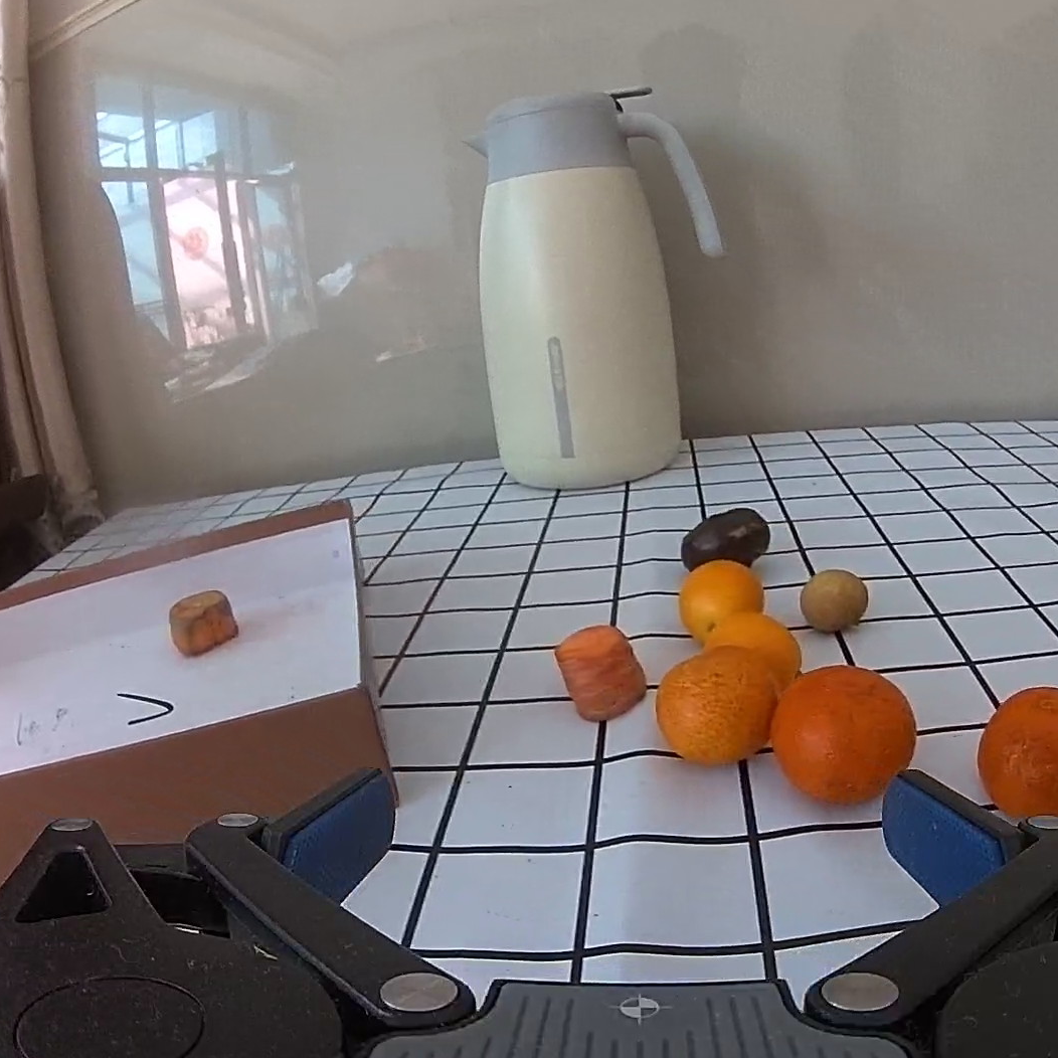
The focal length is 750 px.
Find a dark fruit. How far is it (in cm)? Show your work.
Pixel: (738, 537)
Opposite edges: (682, 541), (769, 535)
Size in pixels = sqrt((769 - 682)^2 + (541 - 535)^2) = 87 px
Actual size ≈ 4.0 cm
Depth = focal length * actual size / size in pixels = 750 * 4.0 / 87 = 34.5 cm
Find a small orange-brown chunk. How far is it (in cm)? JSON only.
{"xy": [201, 619], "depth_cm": 31.6}
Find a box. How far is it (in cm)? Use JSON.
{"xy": [17, 709], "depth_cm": 28.0}
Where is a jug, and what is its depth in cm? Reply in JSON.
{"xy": [570, 265], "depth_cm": 43.3}
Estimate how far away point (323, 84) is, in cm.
48.9
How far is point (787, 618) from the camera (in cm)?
31.2
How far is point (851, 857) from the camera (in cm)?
18.8
